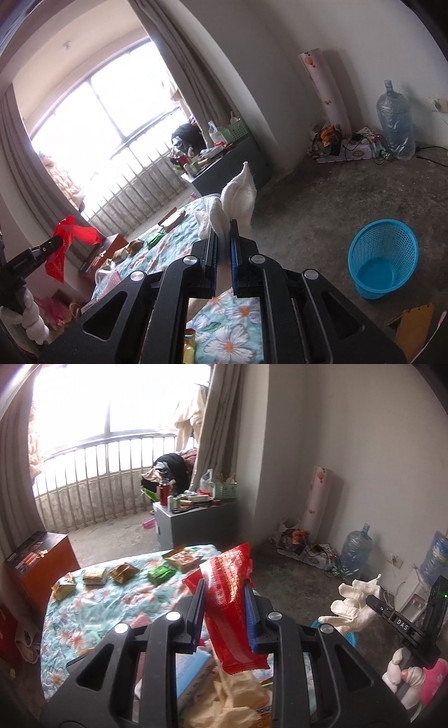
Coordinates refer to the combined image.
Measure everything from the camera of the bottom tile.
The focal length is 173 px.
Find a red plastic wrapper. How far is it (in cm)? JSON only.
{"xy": [229, 610], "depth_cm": 10.1}
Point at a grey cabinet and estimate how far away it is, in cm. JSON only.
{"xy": [193, 524], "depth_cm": 121.8}
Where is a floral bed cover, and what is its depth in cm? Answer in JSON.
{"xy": [92, 608], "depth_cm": 31.8}
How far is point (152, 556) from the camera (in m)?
0.544
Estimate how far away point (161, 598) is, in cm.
39.5
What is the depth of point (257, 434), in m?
1.150
